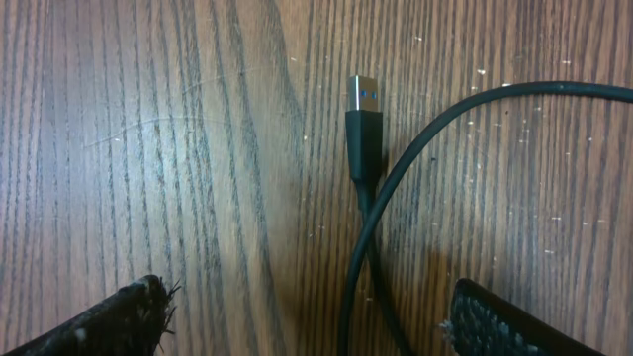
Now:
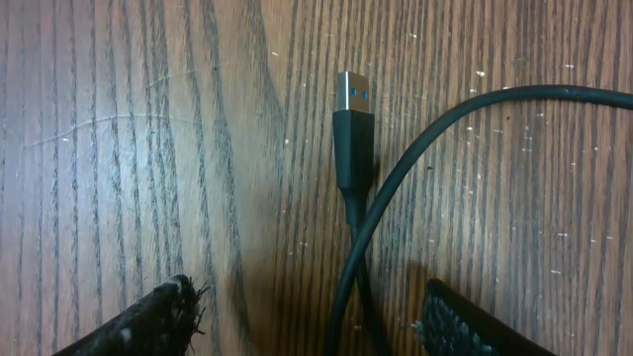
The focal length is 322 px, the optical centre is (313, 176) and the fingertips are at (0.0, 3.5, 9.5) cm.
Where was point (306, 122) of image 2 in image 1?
[322, 120]
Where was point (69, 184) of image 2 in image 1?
[122, 177]
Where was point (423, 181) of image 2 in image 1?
[428, 171]
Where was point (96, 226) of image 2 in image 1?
[145, 213]
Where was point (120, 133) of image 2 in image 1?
[162, 133]
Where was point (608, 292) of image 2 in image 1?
[598, 269]
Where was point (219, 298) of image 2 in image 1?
[249, 273]
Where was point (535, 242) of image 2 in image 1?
[530, 225]
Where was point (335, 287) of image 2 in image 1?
[349, 265]
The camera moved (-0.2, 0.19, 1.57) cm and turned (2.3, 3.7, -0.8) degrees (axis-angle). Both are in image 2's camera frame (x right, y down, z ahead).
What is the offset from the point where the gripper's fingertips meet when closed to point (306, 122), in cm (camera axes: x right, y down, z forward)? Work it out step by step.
In image 1: (322, 120)
Lens distortion: small
Without the rotation = (322, 120) rotated by (-2.3, -3.7, 0.8) degrees = (302, 133)
Shift in y = 133 - 122 = 11 px
Pixels from centre = 133 - 176 = -43 px
Depth = (focal length · move down - pixels from centre · move ahead) / shift = (322 · 0.19 - (-43) · 1.57) / 11 = (61.18 - (-67.51)) / 11 = 128.69 / 11 = 11.7 cm
Right of the camera = (x - centre x) · depth / focal length = (306 - 313) · 11.7 / 322 = -0.3 cm
Down from the camera = (y - centre y) · depth / focal length = (122 - 176) · 11.7 / 322 = -2.0 cm
From the fingertips = (right, down, depth) - fingertips = (-0.3, -2.0, 11.7) - (0.0, 3.5, 9.5) = (-0.3, -5.5, 2.2) cm
Between the fingers? no
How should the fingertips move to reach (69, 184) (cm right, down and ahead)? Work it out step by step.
In image 1: (122, 177)
Lens distortion: small
Without the rotation = (122, 177) rotated by (-2.3, -3.7, 0.8) degrees = (92, 187)
Shift in x = 92 - 69 = 23 px
Pixels from centre = 92 - 313 = -221 px
Depth = (focal length · move right - pixels from centre · move ahead) / shift = (322 · (-0.2) - (-221) · 1.57) / 23 = (-64.4 - (-346.97)) / 23 = 282.57 / 23 = 12.3 cm
Right of the camera = (x - centre x) · depth / focal length = (69 - 313) · 12.3 / 322 = -9.3 cm
Down from the camera = (y - centre y) · depth / focal length = (184 - 176) · 12.3 / 322 = 0.3 cm
From the fingertips = (right, down, depth) - fingertips = (-9.3, 0.3, 12.3) - (0.0, 3.5, 9.5) = (-9.3, -3.2, 2.8) cm
Between the fingers? no
